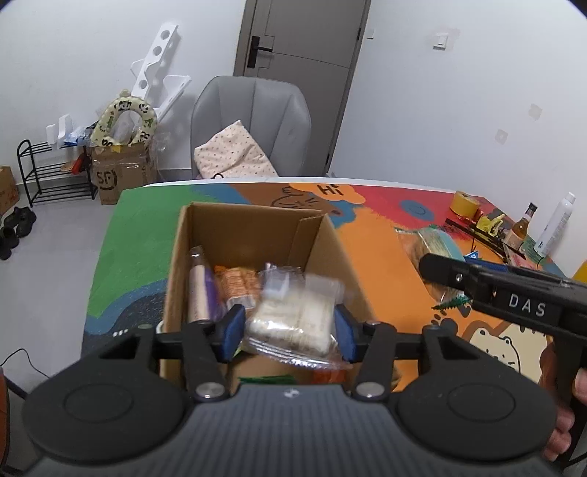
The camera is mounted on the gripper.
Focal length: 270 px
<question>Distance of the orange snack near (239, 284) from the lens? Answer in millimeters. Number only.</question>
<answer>285</answer>
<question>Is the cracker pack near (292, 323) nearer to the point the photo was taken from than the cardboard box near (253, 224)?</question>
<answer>yes</answer>
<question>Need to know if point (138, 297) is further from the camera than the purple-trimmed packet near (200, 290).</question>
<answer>yes</answer>
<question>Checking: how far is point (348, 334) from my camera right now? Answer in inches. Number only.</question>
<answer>4.3</answer>
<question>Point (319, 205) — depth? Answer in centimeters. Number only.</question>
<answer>53.2</answer>
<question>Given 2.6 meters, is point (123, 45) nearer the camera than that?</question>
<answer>yes</answer>
